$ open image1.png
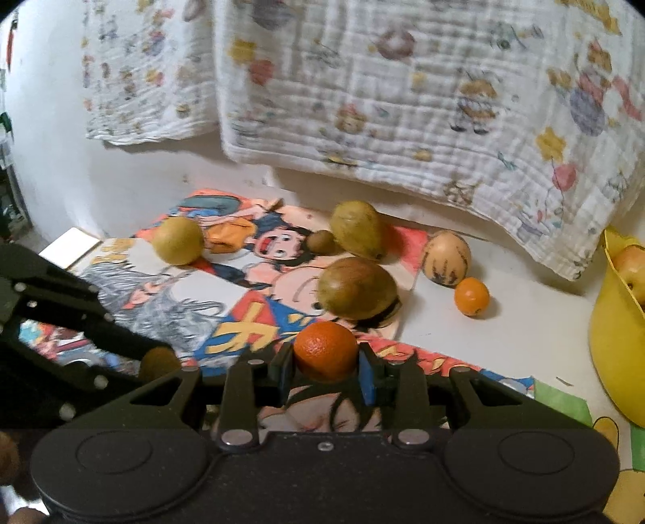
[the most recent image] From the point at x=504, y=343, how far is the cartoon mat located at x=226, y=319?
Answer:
about 9.7 in
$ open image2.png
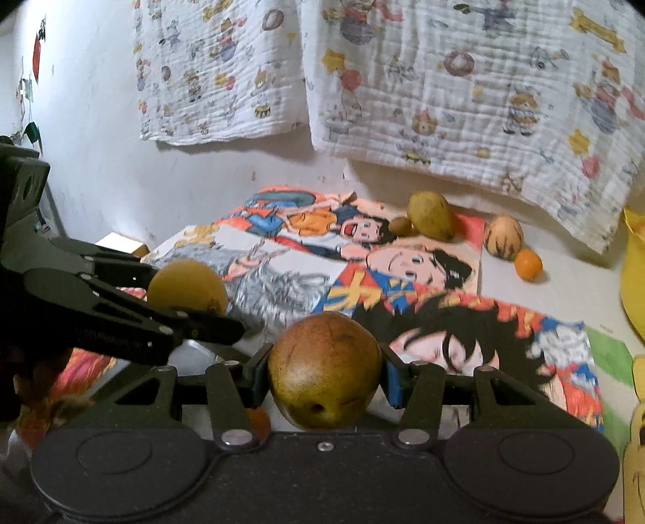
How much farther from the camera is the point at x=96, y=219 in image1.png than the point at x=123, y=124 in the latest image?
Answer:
4.6 in
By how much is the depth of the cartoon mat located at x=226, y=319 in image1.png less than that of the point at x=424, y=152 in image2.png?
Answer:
3.4 in
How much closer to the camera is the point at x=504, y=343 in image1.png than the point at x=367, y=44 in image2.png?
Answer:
1.7 in
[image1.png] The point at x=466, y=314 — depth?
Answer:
about 10.0 in
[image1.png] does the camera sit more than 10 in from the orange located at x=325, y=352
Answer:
nope
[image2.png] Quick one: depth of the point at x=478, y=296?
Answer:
about 10.4 in
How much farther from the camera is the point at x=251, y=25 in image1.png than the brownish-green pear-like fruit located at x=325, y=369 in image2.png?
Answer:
4.4 in
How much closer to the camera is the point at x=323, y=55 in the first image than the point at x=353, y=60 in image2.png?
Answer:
2.0 in
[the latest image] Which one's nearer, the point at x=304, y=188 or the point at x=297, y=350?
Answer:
the point at x=297, y=350
